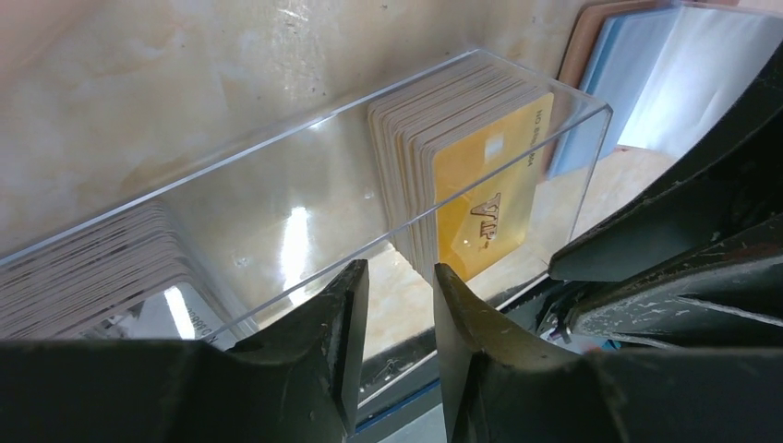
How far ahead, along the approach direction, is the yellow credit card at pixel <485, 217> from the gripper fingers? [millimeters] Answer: 25 millimeters
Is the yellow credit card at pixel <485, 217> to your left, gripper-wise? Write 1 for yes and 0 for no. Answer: 0
